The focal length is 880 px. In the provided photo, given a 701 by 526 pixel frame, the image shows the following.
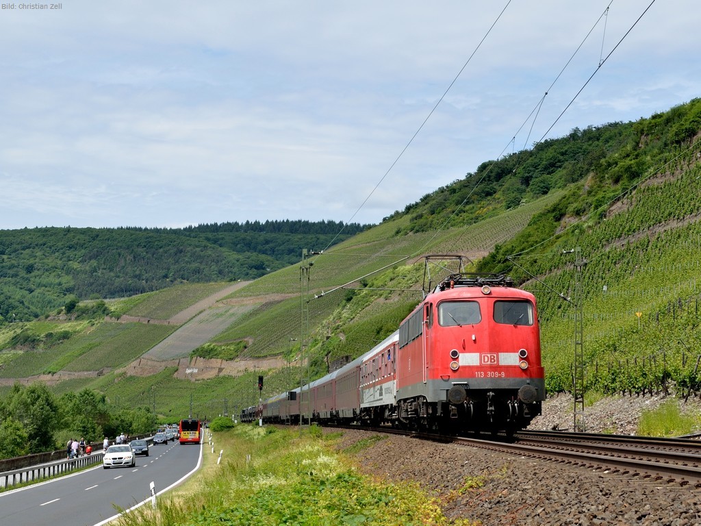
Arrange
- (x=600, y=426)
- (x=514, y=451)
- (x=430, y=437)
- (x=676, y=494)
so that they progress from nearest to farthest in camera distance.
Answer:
1. (x=676, y=494)
2. (x=514, y=451)
3. (x=430, y=437)
4. (x=600, y=426)

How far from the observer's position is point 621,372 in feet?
150

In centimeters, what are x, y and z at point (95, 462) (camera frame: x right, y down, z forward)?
(-1829, 1431, 6341)

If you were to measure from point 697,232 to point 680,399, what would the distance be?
2801cm

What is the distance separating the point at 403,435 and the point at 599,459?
1752 cm

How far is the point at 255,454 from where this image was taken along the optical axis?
47375mm

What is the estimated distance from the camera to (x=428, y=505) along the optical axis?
13039 mm

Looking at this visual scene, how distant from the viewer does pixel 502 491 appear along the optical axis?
12.9 metres

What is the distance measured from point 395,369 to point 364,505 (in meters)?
19.0

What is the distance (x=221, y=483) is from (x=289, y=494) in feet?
38.6

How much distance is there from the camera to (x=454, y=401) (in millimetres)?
22453

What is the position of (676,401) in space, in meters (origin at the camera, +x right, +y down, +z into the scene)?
(13.81, 5.87, 37.44)

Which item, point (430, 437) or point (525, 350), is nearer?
point (525, 350)

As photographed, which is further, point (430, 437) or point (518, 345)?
point (430, 437)

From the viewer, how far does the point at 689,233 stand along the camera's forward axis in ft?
210

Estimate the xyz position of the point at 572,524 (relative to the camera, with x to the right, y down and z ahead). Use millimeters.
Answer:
(2440, 2868, 9711)

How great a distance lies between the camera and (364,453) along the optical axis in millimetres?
28484

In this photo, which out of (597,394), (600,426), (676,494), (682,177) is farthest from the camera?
(682,177)

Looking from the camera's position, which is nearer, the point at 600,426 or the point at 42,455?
the point at 600,426

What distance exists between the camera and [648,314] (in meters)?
53.3

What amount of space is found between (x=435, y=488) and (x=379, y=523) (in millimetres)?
3442

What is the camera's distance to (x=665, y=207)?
7206 cm

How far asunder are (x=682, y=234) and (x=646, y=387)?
26.0 m
